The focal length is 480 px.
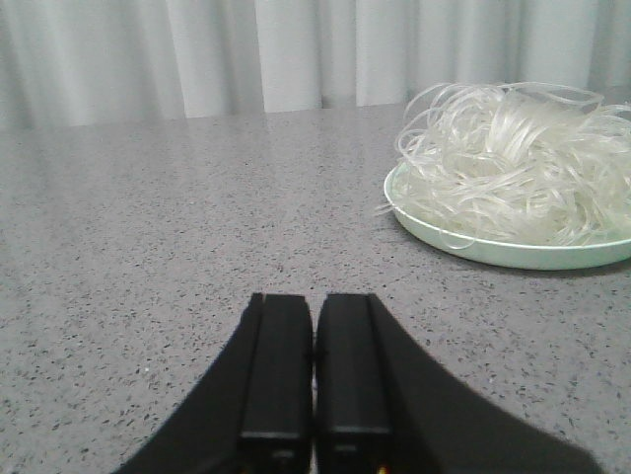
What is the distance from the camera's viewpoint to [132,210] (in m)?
0.406

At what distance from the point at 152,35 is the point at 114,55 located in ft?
0.199

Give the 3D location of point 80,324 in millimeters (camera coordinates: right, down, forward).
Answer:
(-129, 60, 266)

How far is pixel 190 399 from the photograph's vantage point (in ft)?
0.245

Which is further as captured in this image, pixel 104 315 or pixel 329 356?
pixel 104 315

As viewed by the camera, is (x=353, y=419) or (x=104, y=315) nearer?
(x=353, y=419)

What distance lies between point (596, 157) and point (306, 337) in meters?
0.236

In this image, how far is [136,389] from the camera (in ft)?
0.712

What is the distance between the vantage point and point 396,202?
332 mm

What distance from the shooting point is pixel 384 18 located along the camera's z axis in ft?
2.108

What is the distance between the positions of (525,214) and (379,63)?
1.484 feet

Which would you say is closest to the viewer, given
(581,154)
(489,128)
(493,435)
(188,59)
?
(493,435)

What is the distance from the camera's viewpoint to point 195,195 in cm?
42.6

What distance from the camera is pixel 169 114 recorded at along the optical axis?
2.420 feet

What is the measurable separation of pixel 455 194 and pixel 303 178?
0.186 meters

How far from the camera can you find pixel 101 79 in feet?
2.296

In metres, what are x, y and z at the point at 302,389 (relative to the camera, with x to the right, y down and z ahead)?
(-0.002, 0.029, 0.081)

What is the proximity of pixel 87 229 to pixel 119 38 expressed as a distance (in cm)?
41.1

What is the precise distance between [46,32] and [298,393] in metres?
0.738

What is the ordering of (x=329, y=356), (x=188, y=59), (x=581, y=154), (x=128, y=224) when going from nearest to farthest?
1. (x=329, y=356)
2. (x=581, y=154)
3. (x=128, y=224)
4. (x=188, y=59)

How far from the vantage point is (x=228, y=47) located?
69.4 cm

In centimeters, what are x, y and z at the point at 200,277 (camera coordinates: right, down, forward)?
(-7.1, 3.9, 29.8)

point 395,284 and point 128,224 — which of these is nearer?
point 395,284
